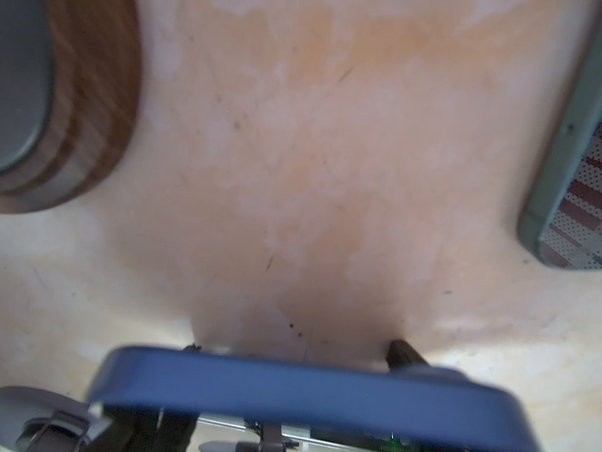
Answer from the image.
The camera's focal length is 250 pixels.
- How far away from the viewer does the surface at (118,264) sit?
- approximately 82 millimeters
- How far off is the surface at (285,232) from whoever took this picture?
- approximately 74 millimeters
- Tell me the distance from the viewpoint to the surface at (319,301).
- approximately 86 millimeters
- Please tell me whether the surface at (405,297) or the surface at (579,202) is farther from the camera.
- the surface at (405,297)
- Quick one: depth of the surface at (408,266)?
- approximately 78 millimeters
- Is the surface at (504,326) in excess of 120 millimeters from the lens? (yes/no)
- no
